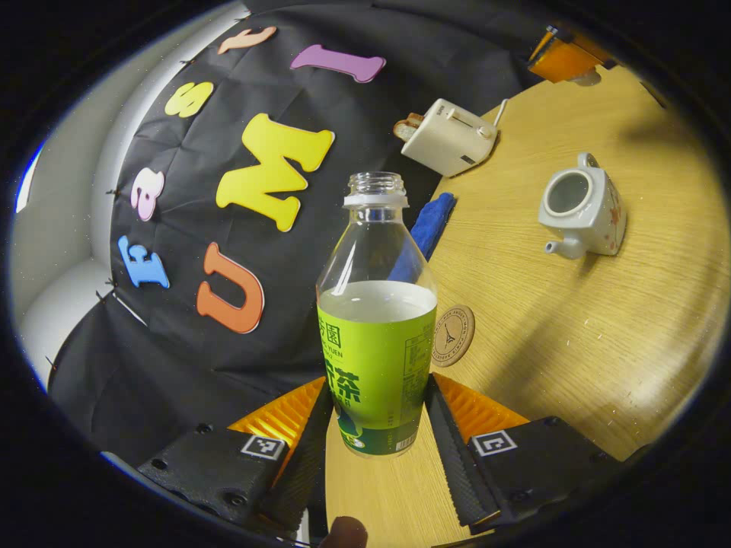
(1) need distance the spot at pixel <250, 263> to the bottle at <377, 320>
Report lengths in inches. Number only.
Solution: 26.2
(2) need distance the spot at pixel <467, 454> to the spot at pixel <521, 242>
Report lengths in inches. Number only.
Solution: 9.7
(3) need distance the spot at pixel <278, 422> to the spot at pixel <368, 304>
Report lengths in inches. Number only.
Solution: 3.0
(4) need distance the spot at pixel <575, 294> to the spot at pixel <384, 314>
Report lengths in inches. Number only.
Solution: 6.2
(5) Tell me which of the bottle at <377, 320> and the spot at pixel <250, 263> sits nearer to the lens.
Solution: bottle at <377, 320>
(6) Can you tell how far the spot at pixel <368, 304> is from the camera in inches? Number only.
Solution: 3.8
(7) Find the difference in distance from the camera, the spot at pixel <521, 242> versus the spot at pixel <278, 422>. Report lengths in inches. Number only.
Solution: 5.6
